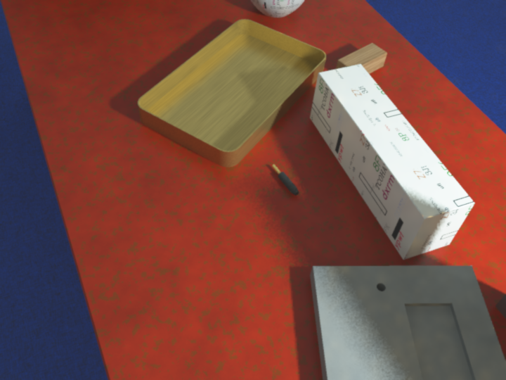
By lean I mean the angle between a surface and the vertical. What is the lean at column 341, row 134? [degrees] 0
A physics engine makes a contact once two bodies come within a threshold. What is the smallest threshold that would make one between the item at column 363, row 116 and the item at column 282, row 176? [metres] 0.072
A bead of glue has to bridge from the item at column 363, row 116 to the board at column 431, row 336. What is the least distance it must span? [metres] 0.018
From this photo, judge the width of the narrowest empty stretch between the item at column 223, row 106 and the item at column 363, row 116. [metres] 0.033
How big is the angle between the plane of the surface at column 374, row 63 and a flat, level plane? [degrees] 89
